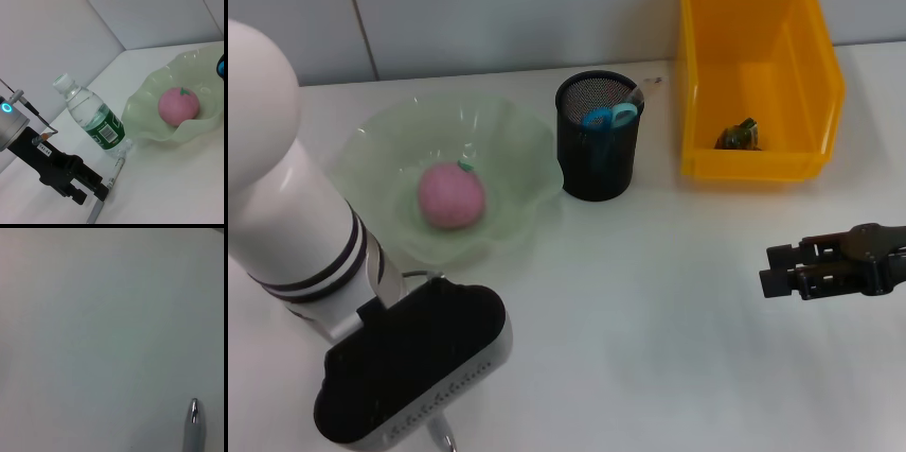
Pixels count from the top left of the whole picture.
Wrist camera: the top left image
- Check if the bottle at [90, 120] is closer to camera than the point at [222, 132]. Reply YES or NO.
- NO
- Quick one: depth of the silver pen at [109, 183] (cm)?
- 46.5 cm
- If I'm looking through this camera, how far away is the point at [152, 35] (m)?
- 0.785 m
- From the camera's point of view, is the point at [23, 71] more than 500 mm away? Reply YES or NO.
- YES
